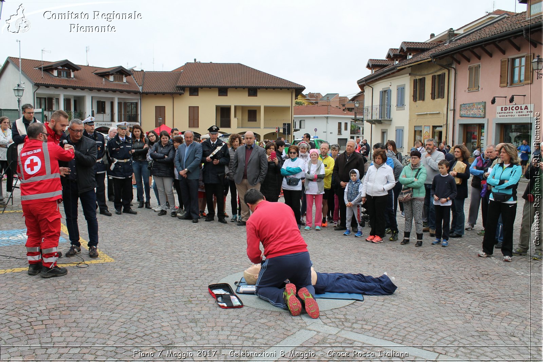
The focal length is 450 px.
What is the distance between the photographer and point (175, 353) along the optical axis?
13.3 feet

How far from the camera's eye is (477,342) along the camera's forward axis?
4426 mm

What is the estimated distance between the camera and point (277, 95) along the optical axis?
181 ft

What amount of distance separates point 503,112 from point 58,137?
2127cm

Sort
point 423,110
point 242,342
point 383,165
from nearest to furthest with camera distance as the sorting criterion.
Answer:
1. point 242,342
2. point 383,165
3. point 423,110

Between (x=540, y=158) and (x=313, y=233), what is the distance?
4.45 m

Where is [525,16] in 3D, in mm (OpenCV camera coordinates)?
(12709, -8207, 22344)

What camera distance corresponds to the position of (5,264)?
6.48 m

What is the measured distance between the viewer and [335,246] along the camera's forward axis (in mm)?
8438

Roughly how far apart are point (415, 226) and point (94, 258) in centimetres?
583

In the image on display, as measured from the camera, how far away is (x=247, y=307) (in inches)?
206

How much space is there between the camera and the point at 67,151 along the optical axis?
604 cm

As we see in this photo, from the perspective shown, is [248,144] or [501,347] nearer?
[501,347]

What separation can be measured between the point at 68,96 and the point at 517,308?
51.4 metres

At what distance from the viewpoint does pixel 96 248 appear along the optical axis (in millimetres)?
7230

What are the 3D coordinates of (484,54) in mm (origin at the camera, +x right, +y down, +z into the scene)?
(11299, -6727, 23766)

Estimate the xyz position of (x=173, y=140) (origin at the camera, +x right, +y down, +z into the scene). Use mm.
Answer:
(-2436, -996, 11125)

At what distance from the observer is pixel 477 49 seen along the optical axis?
78.5 ft

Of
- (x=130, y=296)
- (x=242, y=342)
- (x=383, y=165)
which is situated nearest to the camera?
(x=242, y=342)

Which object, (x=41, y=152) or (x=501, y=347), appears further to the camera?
(x=41, y=152)

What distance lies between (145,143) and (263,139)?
4628cm

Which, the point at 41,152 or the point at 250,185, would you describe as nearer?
the point at 41,152

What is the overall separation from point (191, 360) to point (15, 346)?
1619 millimetres
